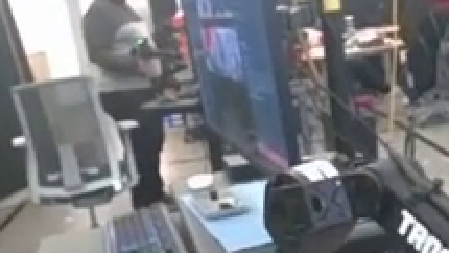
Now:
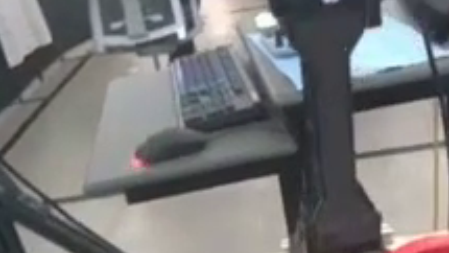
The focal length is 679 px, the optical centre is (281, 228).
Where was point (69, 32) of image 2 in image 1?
[5, 181]
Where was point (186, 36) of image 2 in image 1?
[122, 188]
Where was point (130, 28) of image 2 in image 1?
[66, 180]
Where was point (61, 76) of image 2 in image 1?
out of view
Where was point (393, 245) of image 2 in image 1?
out of view
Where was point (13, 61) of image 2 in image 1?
out of view
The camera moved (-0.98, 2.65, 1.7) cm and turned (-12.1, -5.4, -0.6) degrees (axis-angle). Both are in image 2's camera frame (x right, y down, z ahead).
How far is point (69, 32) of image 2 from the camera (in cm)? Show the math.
In image 1: (5, 181)
Lens distortion: small
Without the rotation = (5, 181) rotated by (12.1, 5.4, 0.6) degrees = (70, 34)
Parallax in y = 34 - 32 = 2 px, too small to triangulate
Depth ≈ 499.7 cm
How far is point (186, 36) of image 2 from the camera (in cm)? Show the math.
In image 1: (122, 188)
Lens distortion: small
Without the rotation = (122, 188) rotated by (12.1, 5.4, 0.6) degrees = (185, 41)
Parallax in y = 41 - 36 = 5 px, too small to triangulate
Depth ≈ 346.5 cm
